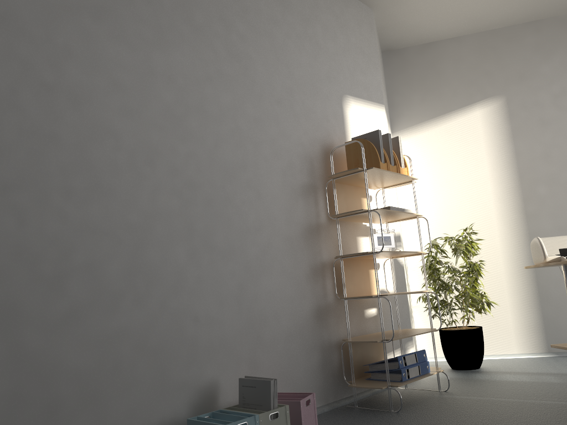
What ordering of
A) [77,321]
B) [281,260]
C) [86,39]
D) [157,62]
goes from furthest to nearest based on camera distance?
[281,260], [157,62], [86,39], [77,321]

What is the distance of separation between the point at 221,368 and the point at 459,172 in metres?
3.11

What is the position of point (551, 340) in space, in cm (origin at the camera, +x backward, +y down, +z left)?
(-413, 107, -225)

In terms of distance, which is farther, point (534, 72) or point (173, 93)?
point (534, 72)

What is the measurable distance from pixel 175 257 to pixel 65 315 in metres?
0.55

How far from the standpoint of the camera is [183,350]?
223 centimetres

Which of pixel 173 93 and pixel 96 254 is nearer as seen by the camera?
pixel 96 254

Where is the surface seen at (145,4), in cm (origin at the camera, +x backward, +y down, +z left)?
(-241, -102, 68)

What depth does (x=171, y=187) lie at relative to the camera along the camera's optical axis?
2.34 meters

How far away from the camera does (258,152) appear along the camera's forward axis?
2815mm

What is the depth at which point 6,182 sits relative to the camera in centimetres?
181

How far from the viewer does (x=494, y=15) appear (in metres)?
4.39

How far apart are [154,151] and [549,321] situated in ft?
11.9

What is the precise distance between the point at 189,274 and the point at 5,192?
2.83ft

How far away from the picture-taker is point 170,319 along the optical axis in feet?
7.24

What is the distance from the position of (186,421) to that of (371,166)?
1.82 m

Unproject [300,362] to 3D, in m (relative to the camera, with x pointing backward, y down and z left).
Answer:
(-2.77, 0.85, -0.10)

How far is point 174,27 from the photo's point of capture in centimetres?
252

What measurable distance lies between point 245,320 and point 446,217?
2.66 metres

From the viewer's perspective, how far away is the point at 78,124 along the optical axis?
2.05m

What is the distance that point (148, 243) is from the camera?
2.19m

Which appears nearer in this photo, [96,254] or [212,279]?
[96,254]

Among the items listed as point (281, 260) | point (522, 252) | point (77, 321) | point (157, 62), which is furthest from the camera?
point (522, 252)
